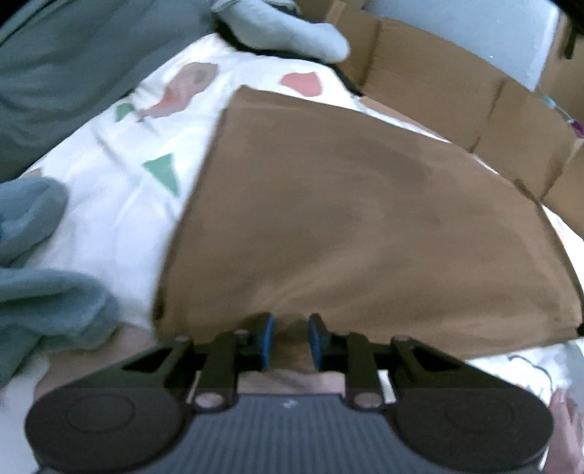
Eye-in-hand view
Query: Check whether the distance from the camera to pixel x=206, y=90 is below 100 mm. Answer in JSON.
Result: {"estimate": false}
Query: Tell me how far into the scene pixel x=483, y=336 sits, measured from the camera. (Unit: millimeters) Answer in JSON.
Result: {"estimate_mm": 180}
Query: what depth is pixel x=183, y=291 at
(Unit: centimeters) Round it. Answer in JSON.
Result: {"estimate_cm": 17}
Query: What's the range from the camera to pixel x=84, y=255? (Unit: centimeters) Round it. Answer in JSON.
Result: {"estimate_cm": 17}
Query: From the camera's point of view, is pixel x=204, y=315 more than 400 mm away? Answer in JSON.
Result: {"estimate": false}
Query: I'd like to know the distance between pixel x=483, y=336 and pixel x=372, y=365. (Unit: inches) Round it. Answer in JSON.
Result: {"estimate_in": 7}
